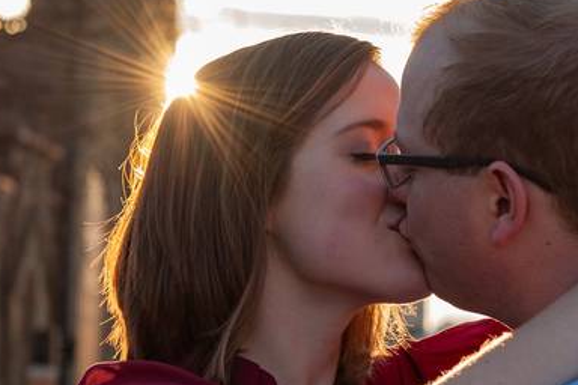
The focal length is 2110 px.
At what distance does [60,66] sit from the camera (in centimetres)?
2889

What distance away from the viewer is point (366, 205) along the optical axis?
2.77 meters

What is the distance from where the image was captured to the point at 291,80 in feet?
9.09

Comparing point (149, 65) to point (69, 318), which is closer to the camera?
point (149, 65)

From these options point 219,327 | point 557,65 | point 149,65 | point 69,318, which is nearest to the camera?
point 557,65

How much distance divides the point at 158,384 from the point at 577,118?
0.60 meters

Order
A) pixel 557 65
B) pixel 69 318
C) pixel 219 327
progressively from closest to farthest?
1. pixel 557 65
2. pixel 219 327
3. pixel 69 318

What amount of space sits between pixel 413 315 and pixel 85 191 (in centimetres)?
3794

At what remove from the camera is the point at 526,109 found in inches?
84.3

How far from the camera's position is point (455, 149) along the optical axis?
2.23 m

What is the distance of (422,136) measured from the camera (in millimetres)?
2279

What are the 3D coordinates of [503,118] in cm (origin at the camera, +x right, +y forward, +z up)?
(22, 216, 8)

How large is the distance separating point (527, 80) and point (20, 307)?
6787 cm

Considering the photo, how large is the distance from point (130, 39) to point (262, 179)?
86.8 feet

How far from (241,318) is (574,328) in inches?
27.8

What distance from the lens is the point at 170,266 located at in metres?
2.73

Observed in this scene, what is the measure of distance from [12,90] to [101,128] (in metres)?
2.18

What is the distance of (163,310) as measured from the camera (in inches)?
107

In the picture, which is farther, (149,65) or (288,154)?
(149,65)

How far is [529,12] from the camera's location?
216 cm

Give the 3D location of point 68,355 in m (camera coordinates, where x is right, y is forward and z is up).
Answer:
(-3.99, 37.94, -2.95)

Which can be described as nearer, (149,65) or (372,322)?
(372,322)

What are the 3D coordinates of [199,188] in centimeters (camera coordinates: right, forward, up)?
(-12, 273, 0)
